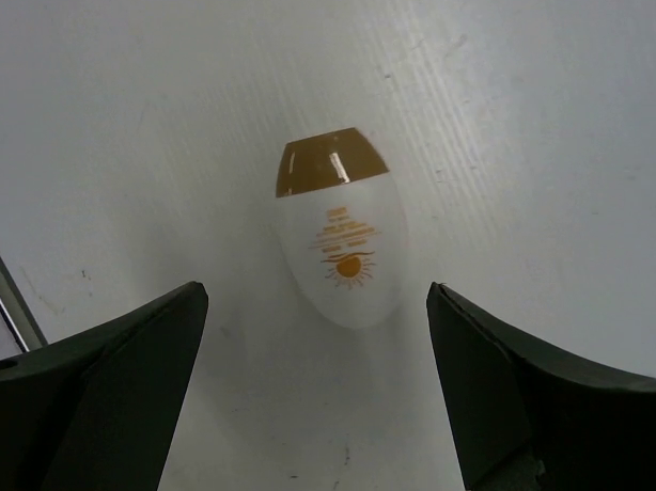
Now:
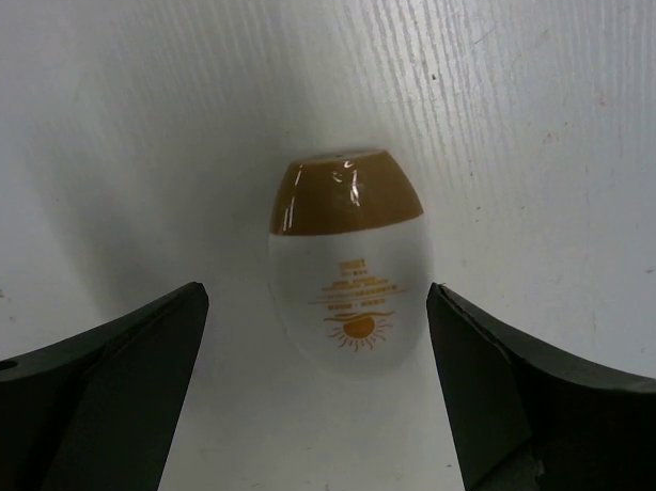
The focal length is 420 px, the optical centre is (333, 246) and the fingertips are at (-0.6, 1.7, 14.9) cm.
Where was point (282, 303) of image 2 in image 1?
[290, 255]
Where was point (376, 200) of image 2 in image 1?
[350, 161]
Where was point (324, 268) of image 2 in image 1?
[315, 217]
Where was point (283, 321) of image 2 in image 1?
[293, 274]
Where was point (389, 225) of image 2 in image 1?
[362, 179]
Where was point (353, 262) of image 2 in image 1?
[336, 209]
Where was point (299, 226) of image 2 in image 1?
[294, 188]
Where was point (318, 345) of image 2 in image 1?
[319, 286]
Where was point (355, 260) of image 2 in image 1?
[338, 208]
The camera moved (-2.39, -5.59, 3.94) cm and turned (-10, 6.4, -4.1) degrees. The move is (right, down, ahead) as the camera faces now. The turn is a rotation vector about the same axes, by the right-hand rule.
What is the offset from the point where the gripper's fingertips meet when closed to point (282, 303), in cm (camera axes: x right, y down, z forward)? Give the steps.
Same point in image 1: (290, 255)
Lens distortion: small
Corrected for the turn = (290, 255) rotated by (10, -6.4, 4.1) degrees = (243, 176)
Shift in y = 176 - 303 = -127 px
Pixels from centre = 176 - 246 = -70 px
Depth = (focal length * move down - pixels from centre * move ahead) / shift = (420 * (-5.59) - (-70) * 3.94) / (-127) = (-2347.8 - (-275.8)) / (-127) = -2072 / (-127) = 16.3 cm
Right of the camera = (x - centre x) * depth / focal length = (282 - 333) * 16.3 / 420 = -2.0 cm
Down from the camera = (y - centre y) * depth / focal length = (303 - 246) * 16.3 / 420 = 2.2 cm
Offset = (right, down, depth) - fingertips = (-2.0, 2.2, 16.3) - (-0.6, 1.7, 14.9) = (-1.4, 0.5, 1.4) cm
Would closing now pinch that exact spot? maybe
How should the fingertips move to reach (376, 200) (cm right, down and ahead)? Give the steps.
Same point in image 1: (350, 161)
Lens distortion: small
Corrected for the turn = (350, 161) rotated by (10, -6.4, 4.1) degrees = (312, 81)
Shift in y = 81 - 200 = -119 px
Pixels from centre = 81 - 246 = -165 px
Depth = (focal length * move down - pixels from centre * move ahead) / shift = (420 * (-5.59) - (-165) * 3.94) / (-119) = (-2347.8 - (-650.1)) / (-119) = -1697.7 / (-119) = 14.3 cm
Right of the camera = (x - centre x) * depth / focal length = (376 - 333) * 14.3 / 420 = 1.5 cm
Down from the camera = (y - centre y) * depth / focal length = (200 - 246) * 14.3 / 420 = -1.6 cm
Offset = (right, down, depth) - fingertips = (1.5, -1.6, 14.3) - (-0.6, 1.7, 14.9) = (2.1, -3.3, -0.6) cm
Would closing now pinch that exact spot? no
